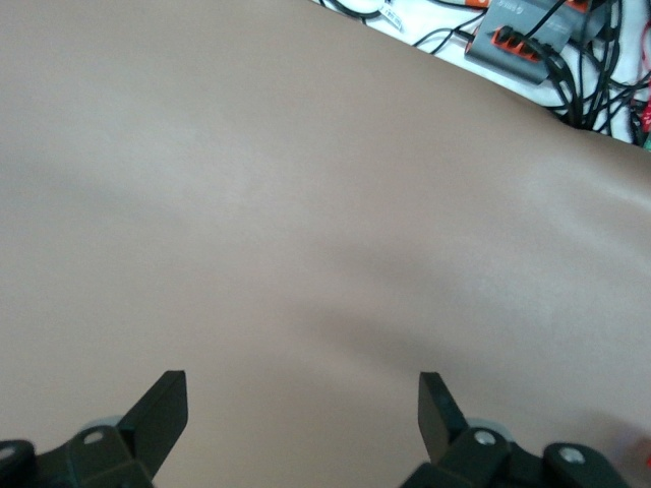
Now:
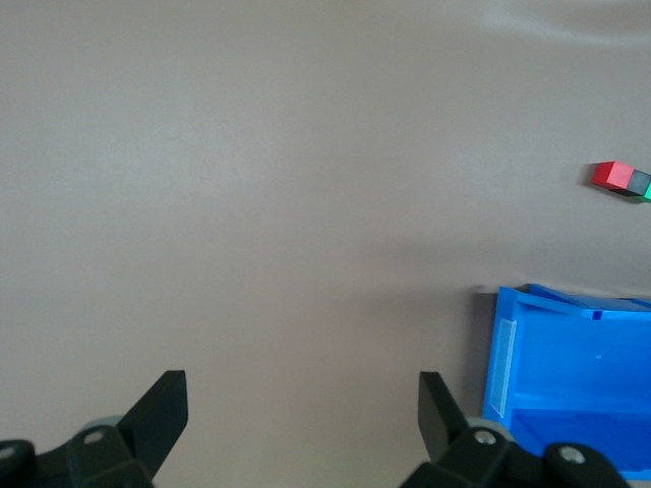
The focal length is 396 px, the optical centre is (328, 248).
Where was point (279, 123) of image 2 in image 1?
[287, 250]
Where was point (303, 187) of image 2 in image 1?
[289, 337]
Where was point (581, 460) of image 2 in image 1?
on the gripper
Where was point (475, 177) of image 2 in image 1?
[505, 398]
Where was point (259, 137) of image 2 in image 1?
[257, 258]
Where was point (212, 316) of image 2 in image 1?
hidden
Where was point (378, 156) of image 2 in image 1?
[396, 332]
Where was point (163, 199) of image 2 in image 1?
[110, 289]
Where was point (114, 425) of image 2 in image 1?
on the gripper
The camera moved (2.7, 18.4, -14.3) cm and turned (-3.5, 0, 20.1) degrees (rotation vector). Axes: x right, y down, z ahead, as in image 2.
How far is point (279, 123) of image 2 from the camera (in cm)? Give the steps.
Same point in image 1: (287, 250)
Lens distortion: small
Without the rotation = (287, 250) rotated by (3.5, 0, -20.1) degrees = (286, 240)
Disparity in y = 240 − 123 = 117 px
Pixels from centre = 240 − 248 = -8 px
Depth = (focal length × move down − pixels from centre × move ahead) ÷ disparity = (396 × 18.4 − (-8) × (-14.3)) ÷ 117 = (7286.4 − 114.4) ÷ 117 = 7172 ÷ 117 = 61.3 cm
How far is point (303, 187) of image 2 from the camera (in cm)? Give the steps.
Same point in image 1: (289, 337)
Lens distortion: small
Without the rotation = (289, 337) rotated by (3.5, 0, -20.1) degrees = (318, 320)
Disparity in y = 320 − 187 = 133 px
Pixels from centre = 320 − 248 = 72 px
Depth = (focal length × move down − pixels from centre × move ahead) ÷ disparity = (396 × 18.4 − 72 × (-14.3)) ÷ 133 = (7286.4 − (-1029.6)) ÷ 133 = 8316 ÷ 133 = 62.5 cm
